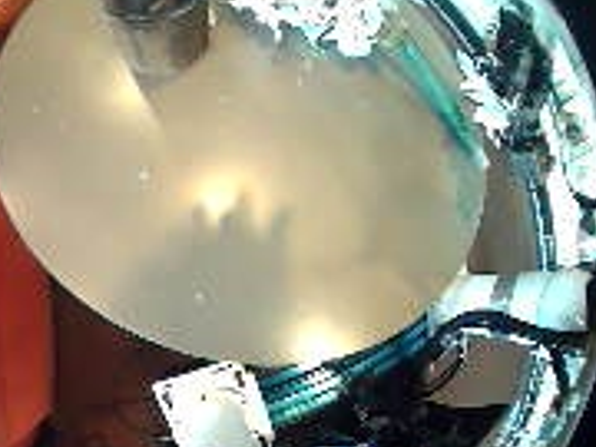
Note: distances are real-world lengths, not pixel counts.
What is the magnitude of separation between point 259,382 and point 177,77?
43.4 cm

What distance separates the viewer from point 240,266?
10.26 inches

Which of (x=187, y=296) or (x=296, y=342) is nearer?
(x=187, y=296)

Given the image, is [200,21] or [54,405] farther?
[54,405]

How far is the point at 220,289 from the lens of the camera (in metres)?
0.250

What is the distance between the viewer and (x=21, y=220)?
16.4 centimetres

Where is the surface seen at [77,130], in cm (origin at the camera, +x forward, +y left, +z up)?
(20.5, 24.7, 12.2)

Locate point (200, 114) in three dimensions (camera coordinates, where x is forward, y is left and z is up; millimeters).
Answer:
(265, 104, 132)

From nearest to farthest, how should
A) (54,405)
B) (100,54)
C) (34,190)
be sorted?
(34,190)
(100,54)
(54,405)

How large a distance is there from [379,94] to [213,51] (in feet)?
0.797

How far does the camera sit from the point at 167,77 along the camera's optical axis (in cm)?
25.6

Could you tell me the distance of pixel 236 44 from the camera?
0.978 feet

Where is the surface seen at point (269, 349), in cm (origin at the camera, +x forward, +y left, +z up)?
(26.4, 2.2, -13.9)

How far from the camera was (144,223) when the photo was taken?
22.6cm

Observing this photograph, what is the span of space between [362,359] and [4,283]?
99.4cm

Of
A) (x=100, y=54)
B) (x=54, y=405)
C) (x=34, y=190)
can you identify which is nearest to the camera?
(x=34, y=190)

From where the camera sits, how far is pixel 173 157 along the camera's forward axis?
247mm

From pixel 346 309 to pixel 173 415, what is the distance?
0.868ft

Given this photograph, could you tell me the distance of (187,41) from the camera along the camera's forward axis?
0.748ft

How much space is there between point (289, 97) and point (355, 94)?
4.09 inches

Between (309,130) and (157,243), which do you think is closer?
(157,243)

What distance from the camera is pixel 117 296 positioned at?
0.205 m

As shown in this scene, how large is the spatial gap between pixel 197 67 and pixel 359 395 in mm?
536
